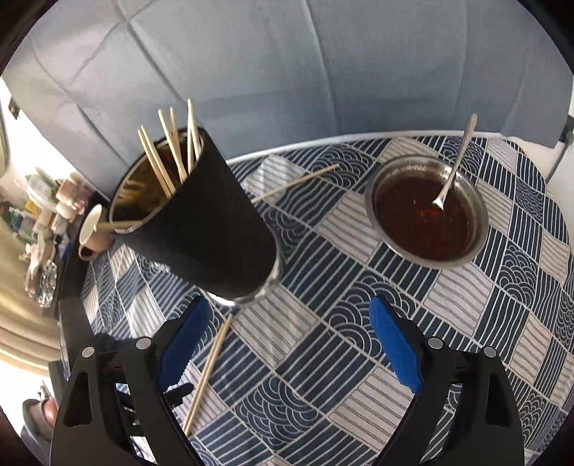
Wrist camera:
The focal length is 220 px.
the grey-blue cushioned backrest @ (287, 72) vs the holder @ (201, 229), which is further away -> grey-blue cushioned backrest
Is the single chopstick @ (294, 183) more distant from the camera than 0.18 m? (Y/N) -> Y
